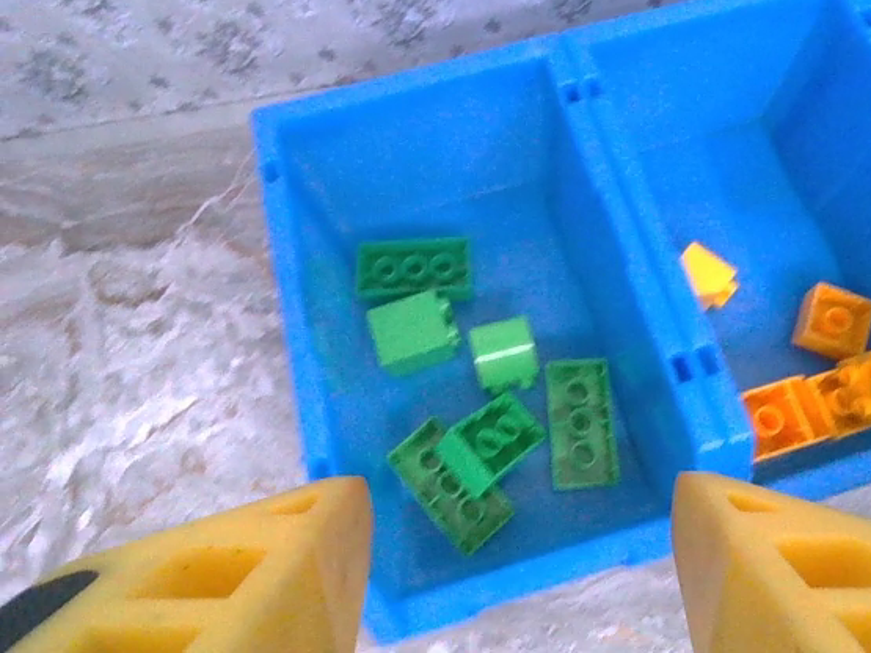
A robot computes the horizontal offset from the orange bricks at (834, 319) to the green bricks at (415, 330) in image pixels, with x increasing rightward. Is that offset positive or negative?
negative
If an outpainting tool extended the scene outward past the green bricks at (415, 330), away from the orange bricks at (834, 319), which border would grow, right or left?
left
